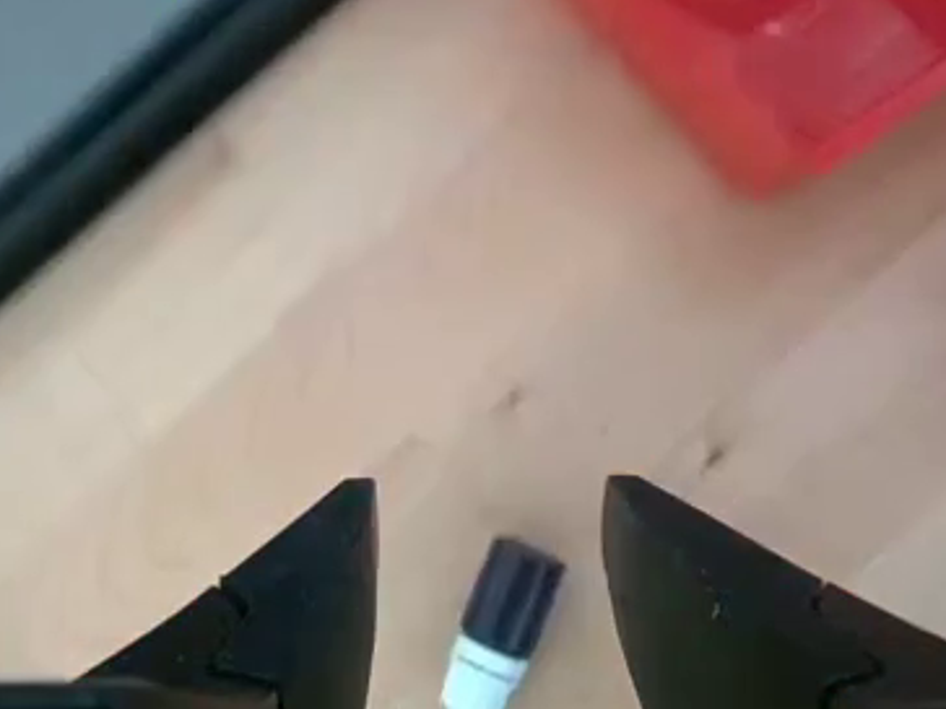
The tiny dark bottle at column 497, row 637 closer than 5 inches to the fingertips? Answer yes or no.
yes
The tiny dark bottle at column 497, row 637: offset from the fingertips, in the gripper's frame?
0.4 inches right, 2.6 inches down, 2.2 inches forward
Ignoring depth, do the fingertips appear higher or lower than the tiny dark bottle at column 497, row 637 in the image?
higher
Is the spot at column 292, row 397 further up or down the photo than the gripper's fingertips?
up
